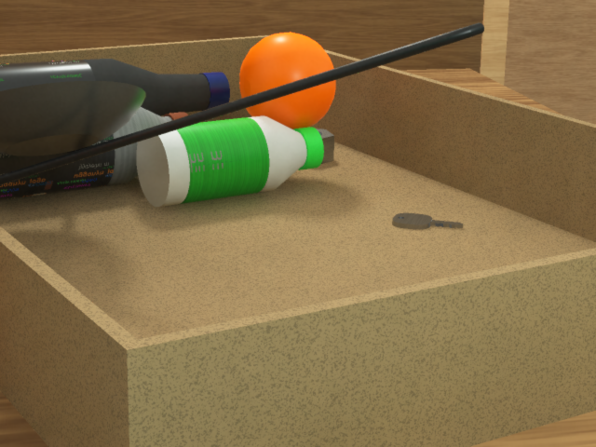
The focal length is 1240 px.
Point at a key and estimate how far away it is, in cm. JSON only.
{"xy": [420, 222], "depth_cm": 80.7}
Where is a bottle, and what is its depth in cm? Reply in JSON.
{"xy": [223, 159], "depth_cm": 83.3}
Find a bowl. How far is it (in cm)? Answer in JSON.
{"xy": [64, 115], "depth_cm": 71.7}
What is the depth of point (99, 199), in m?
0.86
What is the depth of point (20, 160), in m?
0.82
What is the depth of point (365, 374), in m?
0.48
